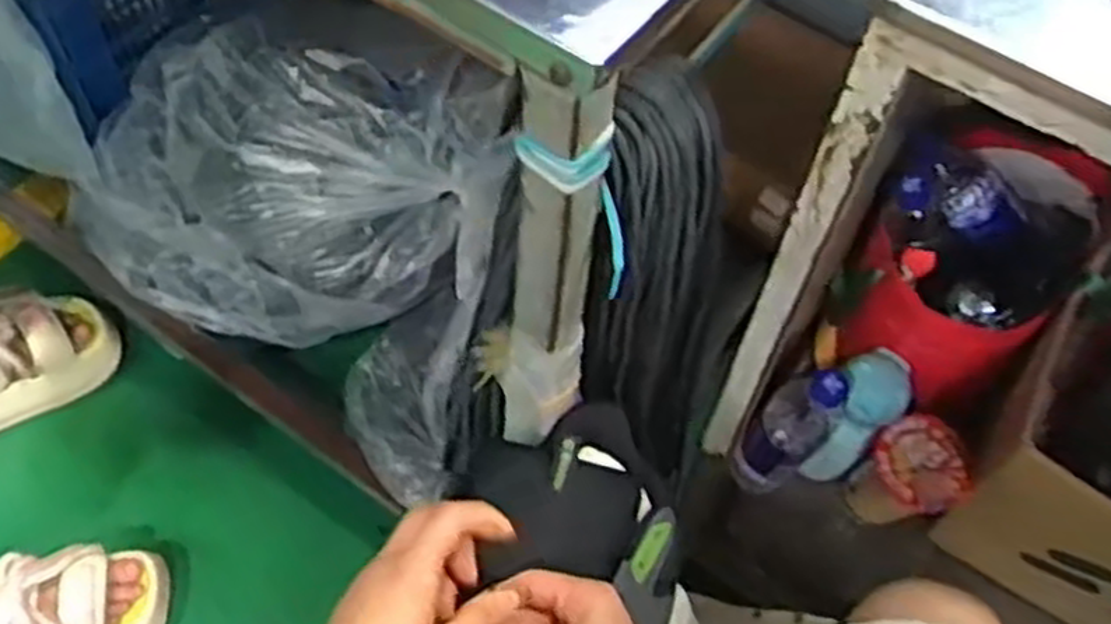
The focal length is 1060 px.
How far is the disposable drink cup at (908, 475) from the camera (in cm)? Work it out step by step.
Endpoints: (847, 482), (972, 482)
Actual span ≈ 12.4 cm
Apparent span = 972 − 847 = 125 px
Depth = focal length × actual span / apparent span = 1060 × 12.4 / 125 = 105.2 cm
